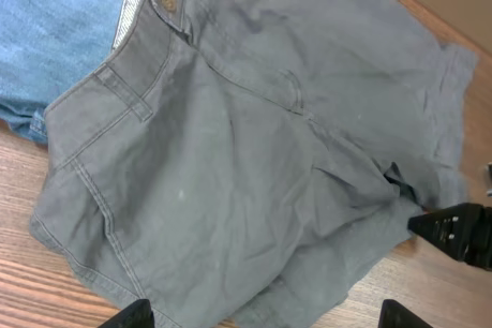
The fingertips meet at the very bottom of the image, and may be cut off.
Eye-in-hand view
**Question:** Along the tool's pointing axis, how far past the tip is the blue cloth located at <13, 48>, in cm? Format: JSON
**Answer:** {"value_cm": 21.5}

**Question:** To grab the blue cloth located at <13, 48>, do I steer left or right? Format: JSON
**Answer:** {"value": "left"}

